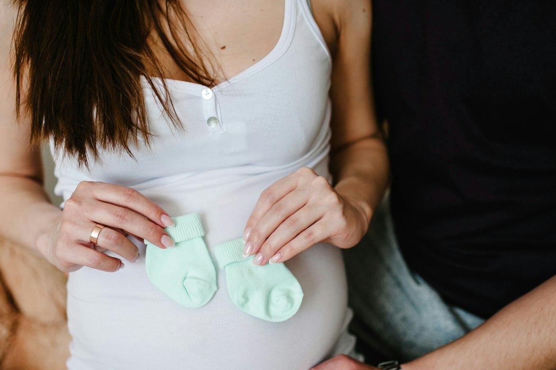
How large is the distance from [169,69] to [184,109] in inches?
2.4

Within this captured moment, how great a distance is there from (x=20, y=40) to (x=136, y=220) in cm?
29

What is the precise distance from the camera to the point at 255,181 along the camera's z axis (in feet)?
2.55

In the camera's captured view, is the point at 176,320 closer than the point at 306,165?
Yes

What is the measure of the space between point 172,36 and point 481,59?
1.31ft

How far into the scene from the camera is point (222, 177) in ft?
2.52

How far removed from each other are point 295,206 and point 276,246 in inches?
2.0

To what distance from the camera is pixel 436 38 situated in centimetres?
79

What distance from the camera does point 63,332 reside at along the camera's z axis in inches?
41.7

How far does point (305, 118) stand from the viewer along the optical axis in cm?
77

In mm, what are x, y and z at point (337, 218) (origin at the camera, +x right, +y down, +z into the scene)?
(71, 40, 689)

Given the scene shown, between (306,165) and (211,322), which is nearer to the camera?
(211,322)

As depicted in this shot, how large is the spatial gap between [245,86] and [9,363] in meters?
0.71

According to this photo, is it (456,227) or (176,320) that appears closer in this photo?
(176,320)

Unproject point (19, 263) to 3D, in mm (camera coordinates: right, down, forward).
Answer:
(-470, 143, 1034)

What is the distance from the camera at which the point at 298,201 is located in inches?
26.5

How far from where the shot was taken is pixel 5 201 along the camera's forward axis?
83 centimetres

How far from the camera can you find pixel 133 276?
0.73 metres

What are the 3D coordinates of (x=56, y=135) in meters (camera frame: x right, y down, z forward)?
(-0.28, -0.06, 0.73)

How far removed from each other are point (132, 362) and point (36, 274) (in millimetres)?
415

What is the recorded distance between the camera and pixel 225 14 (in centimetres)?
76
